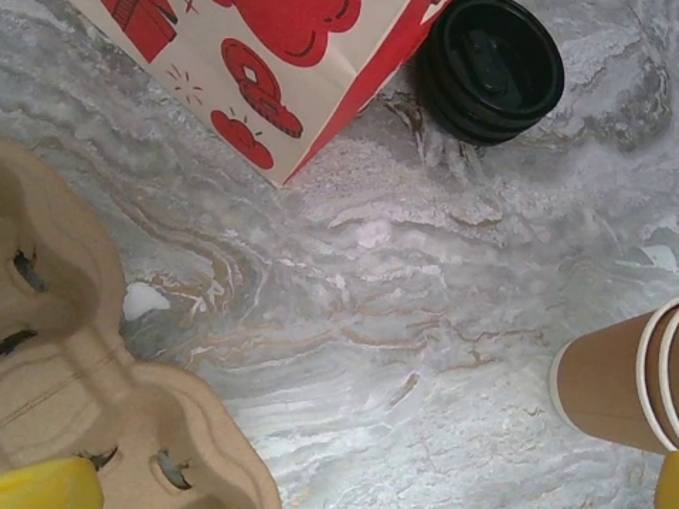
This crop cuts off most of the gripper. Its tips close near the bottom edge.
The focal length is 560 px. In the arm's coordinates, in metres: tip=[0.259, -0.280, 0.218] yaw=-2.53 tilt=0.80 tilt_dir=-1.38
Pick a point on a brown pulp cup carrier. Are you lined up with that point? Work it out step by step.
Brown pulp cup carrier: at (24, 376)
Spot straight below the gripper: (236, 455)
Offset right in the picture ≈ -0.078 m
Offset up in the picture ≈ 0.028 m
Picture right, in the arm's axes = (cos(yaw), sin(yaw)) = (cos(-2.53), sin(-2.53)) = (-0.819, -0.574)
Picture up, in the arm's axes = (-sin(yaw), cos(yaw)) = (0.574, -0.819)
Move = offset right × picture right + offset up × picture up = -0.078 × (-0.819, -0.574) + 0.028 × (0.574, -0.819) = (0.080, 0.022) m
Target = tip + move = (0.259, -0.280) + (0.080, 0.022) = (0.339, -0.258) m
Length of the move = √(0.080² + 0.022²) = 0.083 m
Lined up (within 0.02 m)? 0.083 ≥ 0.02, so no
